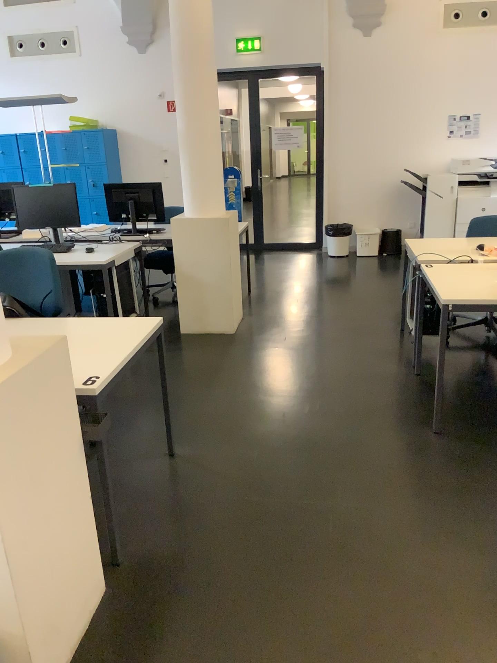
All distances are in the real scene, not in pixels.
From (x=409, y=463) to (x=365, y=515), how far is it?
465 mm

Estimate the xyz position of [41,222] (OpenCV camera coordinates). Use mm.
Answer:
(-1727, -850, 4617)

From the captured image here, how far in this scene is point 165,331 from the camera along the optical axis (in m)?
4.52

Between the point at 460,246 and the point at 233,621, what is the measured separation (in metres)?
2.90

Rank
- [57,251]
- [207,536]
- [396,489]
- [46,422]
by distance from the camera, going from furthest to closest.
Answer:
[57,251] → [396,489] → [207,536] → [46,422]

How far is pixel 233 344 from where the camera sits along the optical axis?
14.1ft

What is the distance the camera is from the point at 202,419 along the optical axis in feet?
10.3

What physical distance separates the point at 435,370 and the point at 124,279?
2.66 metres

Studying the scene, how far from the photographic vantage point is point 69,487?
170cm

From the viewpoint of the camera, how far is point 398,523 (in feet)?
7.29

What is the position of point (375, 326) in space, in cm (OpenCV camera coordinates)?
(106, 2, 458)

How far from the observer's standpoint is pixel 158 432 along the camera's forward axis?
303 centimetres

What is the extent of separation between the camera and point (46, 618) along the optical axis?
5.11ft

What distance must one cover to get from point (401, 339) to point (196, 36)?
271 cm

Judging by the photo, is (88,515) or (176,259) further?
(176,259)

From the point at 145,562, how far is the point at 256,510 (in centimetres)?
51

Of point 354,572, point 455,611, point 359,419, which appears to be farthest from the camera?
point 359,419

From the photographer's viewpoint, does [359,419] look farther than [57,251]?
No

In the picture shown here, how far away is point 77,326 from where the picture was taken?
2465 millimetres

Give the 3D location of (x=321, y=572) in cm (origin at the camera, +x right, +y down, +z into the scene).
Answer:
(26, 89, 198)

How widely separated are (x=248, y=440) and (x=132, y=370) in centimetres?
132

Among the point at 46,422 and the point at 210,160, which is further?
the point at 210,160

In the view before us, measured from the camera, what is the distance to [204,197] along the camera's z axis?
4367 mm
